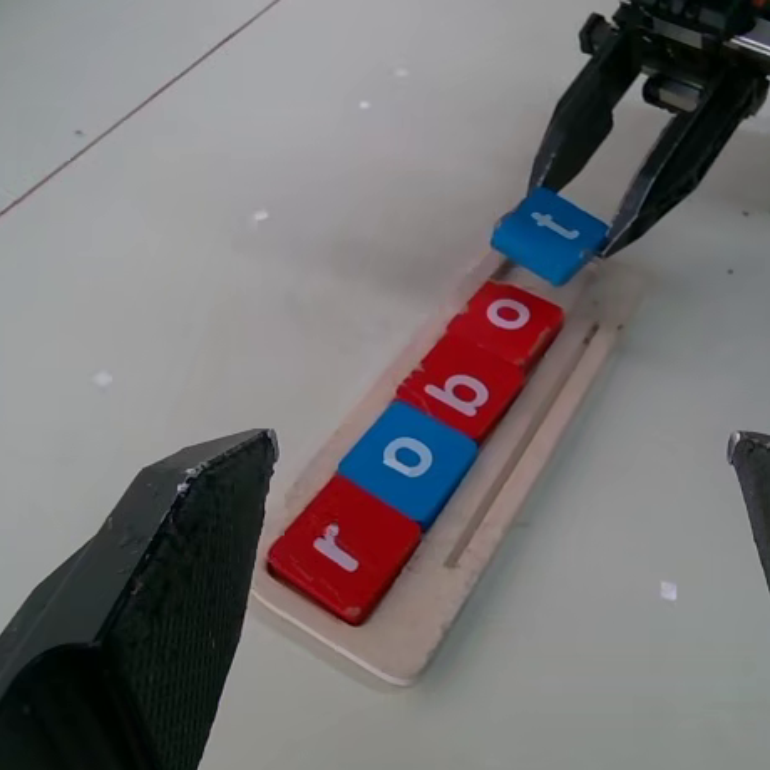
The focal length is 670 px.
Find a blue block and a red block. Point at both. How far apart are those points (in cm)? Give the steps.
Blue block: at (409, 461), depth ≈ 19.9 cm
Red block: at (342, 551), depth ≈ 18.3 cm
Difference in the image plane ≈ 3.0 cm
Depth difference = 19.9 − 18.3 = 1.6 cm
Straight-line distance = √(difference in the image plane² + depth difference²) = √(3.0² + 1.6²) = 3.4 cm
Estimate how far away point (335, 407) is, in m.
0.219
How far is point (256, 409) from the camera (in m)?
0.219
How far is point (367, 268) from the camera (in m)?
0.259
